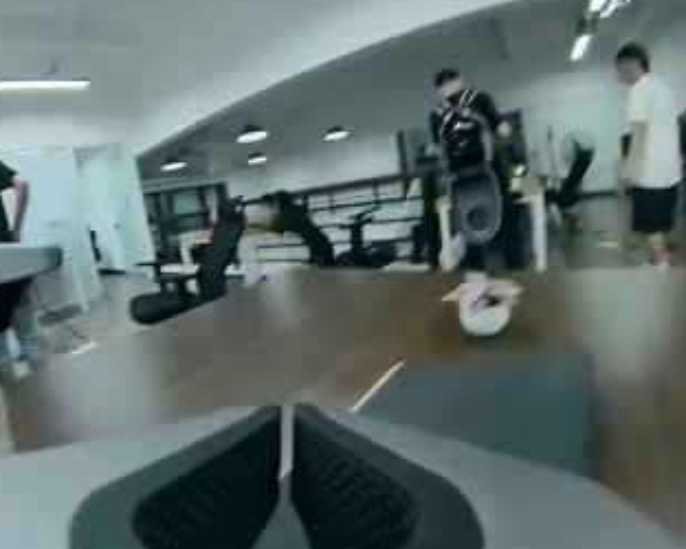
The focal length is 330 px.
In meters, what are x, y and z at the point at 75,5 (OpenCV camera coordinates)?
(-2.777, -2.890, 2.125)

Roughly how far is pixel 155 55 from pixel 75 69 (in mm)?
1219

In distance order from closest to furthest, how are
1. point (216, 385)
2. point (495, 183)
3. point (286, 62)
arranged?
point (216, 385) → point (495, 183) → point (286, 62)

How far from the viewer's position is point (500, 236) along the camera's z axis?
2171 millimetres

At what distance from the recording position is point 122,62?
3.626m

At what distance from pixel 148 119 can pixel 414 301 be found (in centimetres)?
496.0

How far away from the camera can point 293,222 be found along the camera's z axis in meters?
2.253

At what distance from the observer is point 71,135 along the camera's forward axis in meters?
3.504

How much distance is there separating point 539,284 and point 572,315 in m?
0.142

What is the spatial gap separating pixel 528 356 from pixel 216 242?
1.877m

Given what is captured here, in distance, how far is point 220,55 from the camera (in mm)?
3057

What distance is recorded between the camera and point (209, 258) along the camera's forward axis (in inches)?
74.96

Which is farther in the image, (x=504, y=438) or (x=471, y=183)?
(x=471, y=183)

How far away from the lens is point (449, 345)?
449 millimetres

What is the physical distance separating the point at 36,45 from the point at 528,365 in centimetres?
525.0

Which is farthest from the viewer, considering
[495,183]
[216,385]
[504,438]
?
[495,183]

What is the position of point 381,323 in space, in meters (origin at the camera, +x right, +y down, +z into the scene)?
(0.064, 0.082, 0.549)

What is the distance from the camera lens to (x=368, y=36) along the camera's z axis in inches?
94.79

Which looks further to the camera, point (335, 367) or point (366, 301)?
point (366, 301)

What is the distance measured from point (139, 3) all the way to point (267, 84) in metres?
1.821

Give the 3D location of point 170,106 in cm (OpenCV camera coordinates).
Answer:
(-225.0, -223.5, 363.8)

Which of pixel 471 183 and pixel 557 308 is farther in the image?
pixel 471 183

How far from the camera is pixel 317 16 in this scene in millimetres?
2496
